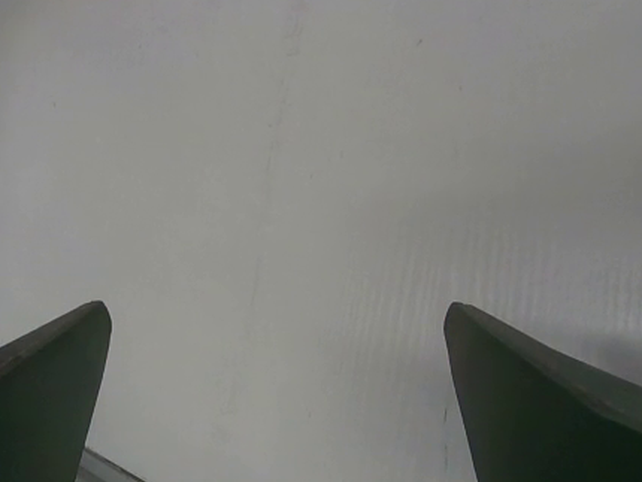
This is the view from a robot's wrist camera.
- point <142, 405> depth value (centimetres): 36.5
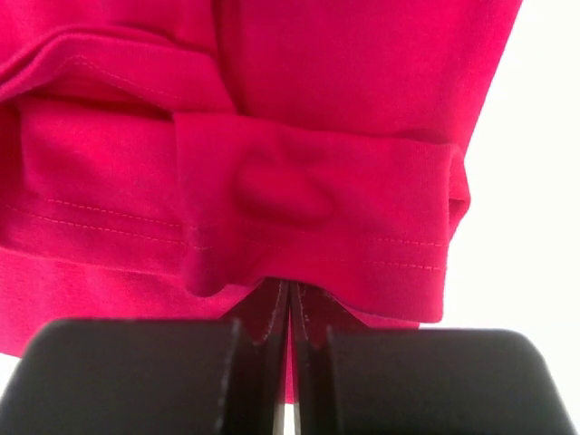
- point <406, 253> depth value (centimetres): 11.5
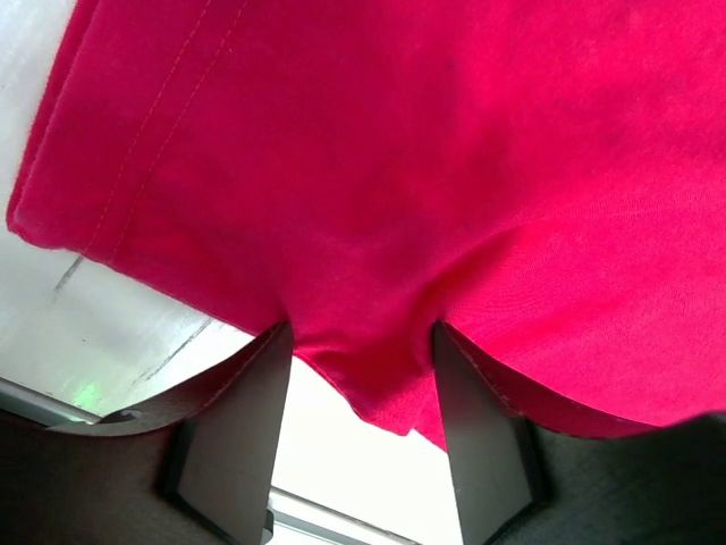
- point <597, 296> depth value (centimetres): 15.9
